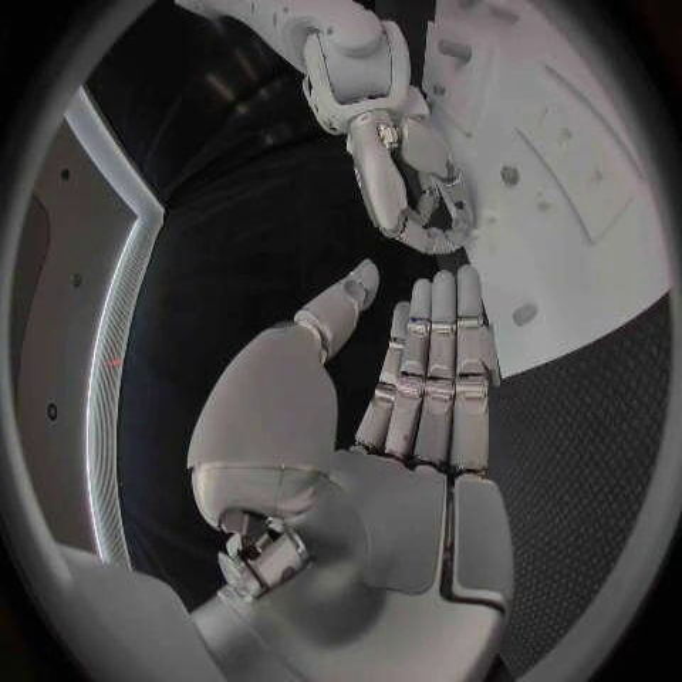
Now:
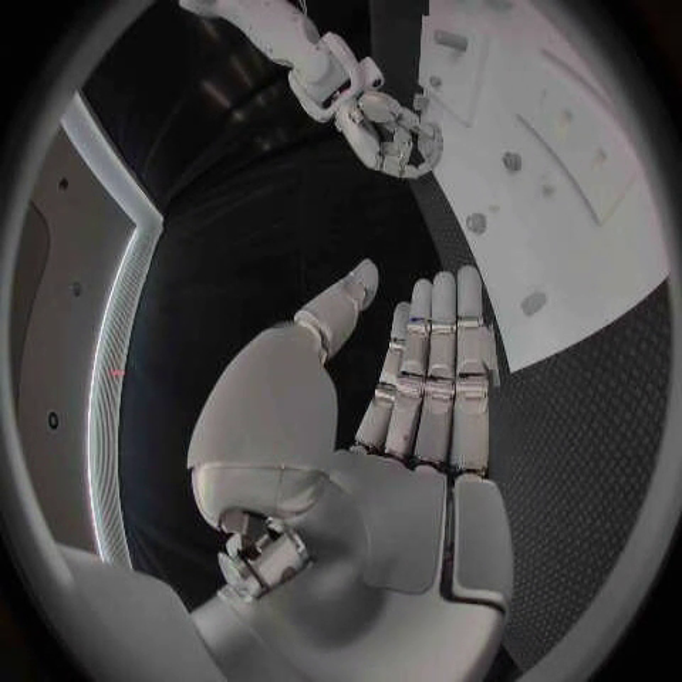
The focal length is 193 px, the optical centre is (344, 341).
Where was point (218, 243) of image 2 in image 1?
[218, 238]
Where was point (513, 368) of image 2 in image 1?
[504, 375]
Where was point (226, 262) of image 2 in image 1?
[227, 257]
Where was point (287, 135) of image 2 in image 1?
[290, 131]
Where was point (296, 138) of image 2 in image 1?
[298, 135]
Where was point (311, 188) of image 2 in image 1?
[313, 185]
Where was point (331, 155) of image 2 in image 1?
[334, 153]
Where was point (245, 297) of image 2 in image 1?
[245, 293]
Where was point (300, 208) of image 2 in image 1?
[301, 205]
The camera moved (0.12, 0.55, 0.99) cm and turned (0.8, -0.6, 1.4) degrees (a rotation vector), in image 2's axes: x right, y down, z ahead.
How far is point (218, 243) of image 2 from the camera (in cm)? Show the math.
Same point in image 1: (218, 238)
Lens distortion: too large to triangulate
Estimated depth ≈ 93.3 cm
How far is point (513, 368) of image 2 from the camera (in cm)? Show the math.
Same point in image 1: (504, 375)
Lens distortion: too large to triangulate
Estimated depth ≈ 18.0 cm
